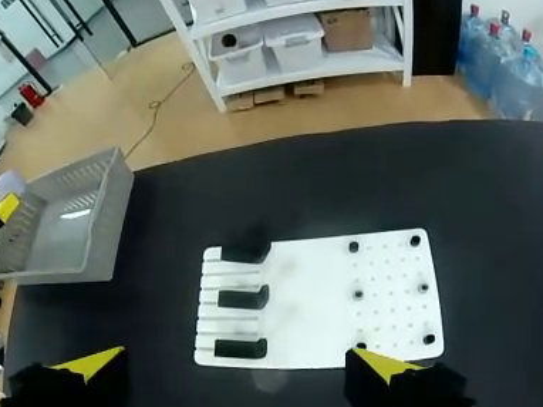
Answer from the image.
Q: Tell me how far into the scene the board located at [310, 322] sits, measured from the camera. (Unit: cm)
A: About 31.9 cm from the camera.
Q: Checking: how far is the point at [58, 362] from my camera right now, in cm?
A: 35.6 cm from the camera.
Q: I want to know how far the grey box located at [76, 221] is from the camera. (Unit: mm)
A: I'd estimate 521 mm.
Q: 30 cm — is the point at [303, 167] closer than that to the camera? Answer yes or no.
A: No.
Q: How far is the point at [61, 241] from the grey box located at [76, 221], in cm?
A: Straight line: 5.2 cm.
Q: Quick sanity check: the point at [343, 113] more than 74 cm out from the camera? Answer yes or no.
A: Yes.
